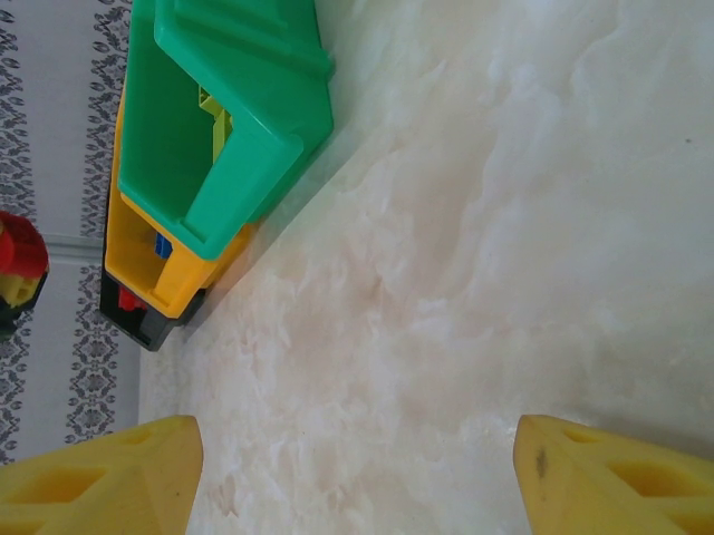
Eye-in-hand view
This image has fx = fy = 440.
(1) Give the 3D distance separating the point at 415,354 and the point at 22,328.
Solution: around 0.833 metres
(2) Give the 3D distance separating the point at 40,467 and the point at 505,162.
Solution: around 0.120 metres
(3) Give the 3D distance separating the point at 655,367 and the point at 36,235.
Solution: around 0.429 metres
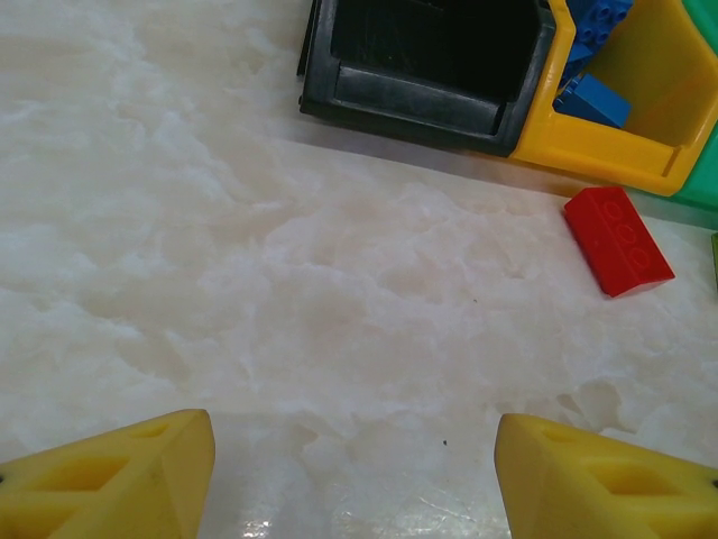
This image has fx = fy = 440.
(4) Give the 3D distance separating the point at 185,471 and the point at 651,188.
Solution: around 0.305 metres
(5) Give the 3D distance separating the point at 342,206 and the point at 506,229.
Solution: around 0.100 metres
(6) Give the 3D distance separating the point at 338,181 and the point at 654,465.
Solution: around 0.194 metres
